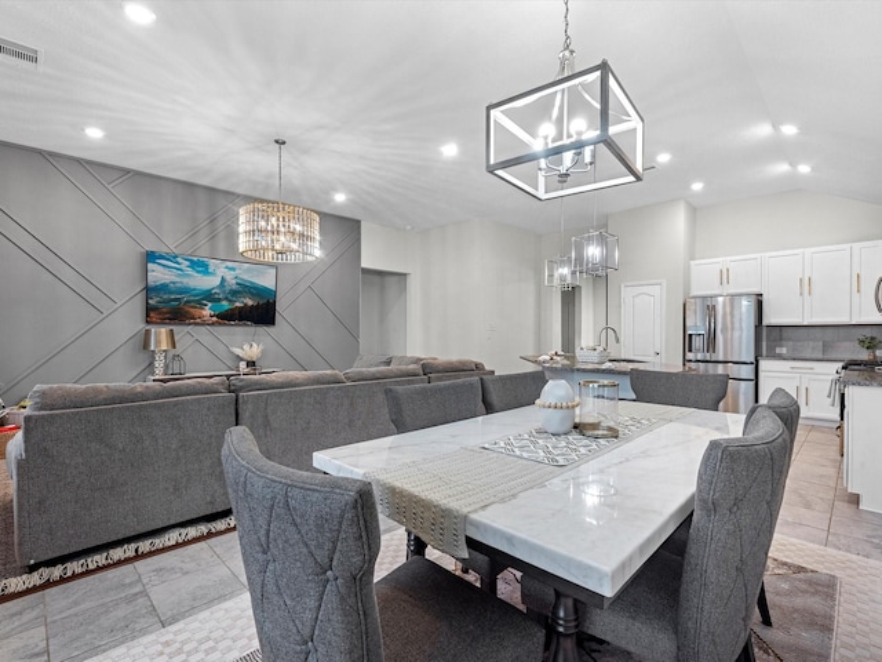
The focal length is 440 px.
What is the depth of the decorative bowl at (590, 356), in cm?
391.3
